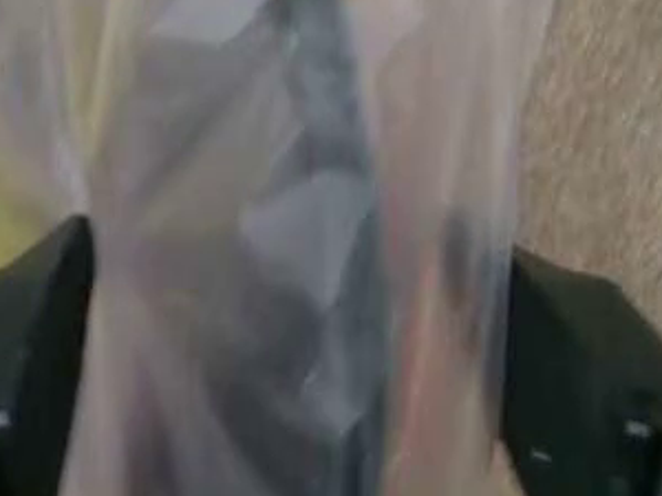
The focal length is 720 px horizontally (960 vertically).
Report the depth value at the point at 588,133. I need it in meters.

Depth: 0.338 m.

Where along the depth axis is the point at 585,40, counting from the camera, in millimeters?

The point at 585,40 sits about 342 mm away.

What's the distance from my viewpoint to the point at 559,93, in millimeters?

About 342 mm from the camera.

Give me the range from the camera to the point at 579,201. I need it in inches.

Estimated at 13.3 in.

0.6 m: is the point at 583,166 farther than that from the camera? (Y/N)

N

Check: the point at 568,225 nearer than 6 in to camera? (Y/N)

N

